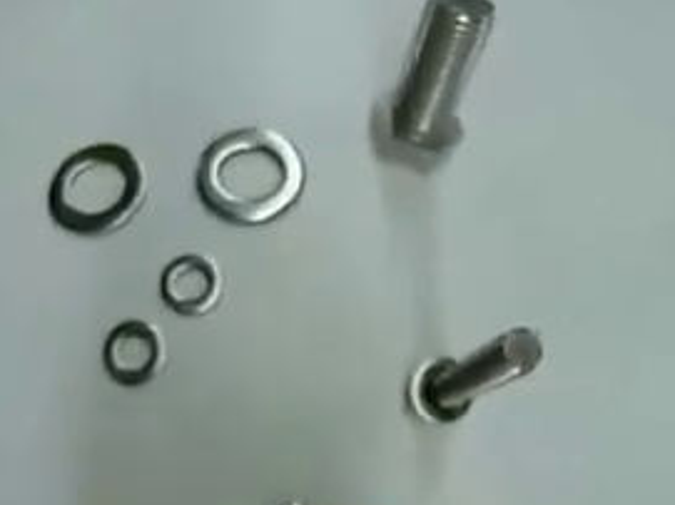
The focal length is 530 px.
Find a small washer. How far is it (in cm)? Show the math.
Pixel: (247, 210)
Endpoints: (198, 175), (305, 175)
Size in the image = 305 - 198 = 107 px
Actual size ≈ 3.6 cm
Distance from the camera = focal length * actual size / size in the image = 530 * 3.6 / 107 = 17.8 cm
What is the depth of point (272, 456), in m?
0.147
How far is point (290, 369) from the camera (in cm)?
15.5
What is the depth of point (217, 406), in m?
0.152
